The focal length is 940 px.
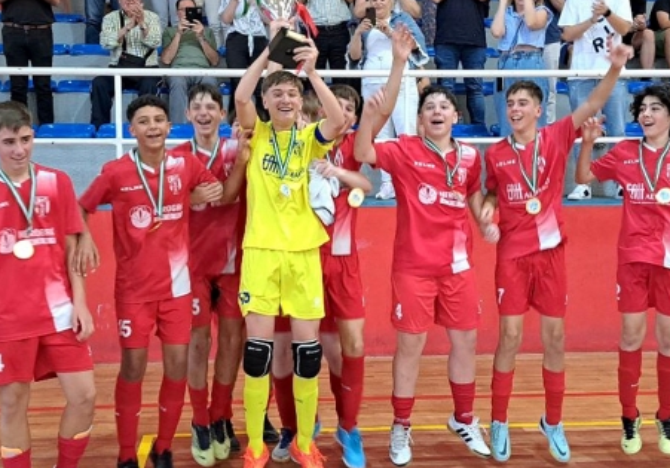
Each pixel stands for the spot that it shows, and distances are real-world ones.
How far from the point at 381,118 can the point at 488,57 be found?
19.8 ft

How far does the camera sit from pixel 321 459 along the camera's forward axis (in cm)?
483

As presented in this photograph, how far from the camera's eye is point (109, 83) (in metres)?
8.41

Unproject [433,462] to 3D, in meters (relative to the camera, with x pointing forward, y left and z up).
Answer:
(5.16, -0.54, -1.26)

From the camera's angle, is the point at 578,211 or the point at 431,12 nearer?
the point at 578,211

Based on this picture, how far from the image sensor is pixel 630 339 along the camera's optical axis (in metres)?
5.36

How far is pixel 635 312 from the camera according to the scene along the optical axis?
535 centimetres

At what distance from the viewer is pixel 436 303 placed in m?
5.17

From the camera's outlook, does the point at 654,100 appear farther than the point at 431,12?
No

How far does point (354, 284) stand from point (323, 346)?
48cm

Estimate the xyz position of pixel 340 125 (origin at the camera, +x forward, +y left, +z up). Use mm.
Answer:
(4553, -28, 528)

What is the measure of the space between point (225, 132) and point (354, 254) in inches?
137

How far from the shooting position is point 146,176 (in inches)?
185

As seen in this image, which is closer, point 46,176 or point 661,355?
point 46,176

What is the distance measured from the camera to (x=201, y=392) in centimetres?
514

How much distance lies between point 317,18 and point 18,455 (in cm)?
548

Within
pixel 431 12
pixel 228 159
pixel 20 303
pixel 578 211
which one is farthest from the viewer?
pixel 431 12

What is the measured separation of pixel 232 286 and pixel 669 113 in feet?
8.65

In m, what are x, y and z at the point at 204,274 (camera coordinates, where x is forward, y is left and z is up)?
(5.10, 0.72, -0.22)

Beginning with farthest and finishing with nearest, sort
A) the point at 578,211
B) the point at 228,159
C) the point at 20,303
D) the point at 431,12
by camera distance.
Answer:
the point at 431,12
the point at 578,211
the point at 228,159
the point at 20,303

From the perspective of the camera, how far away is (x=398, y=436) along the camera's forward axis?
16.8ft

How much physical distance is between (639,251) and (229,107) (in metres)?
4.37

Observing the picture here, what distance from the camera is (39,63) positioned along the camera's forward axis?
847cm
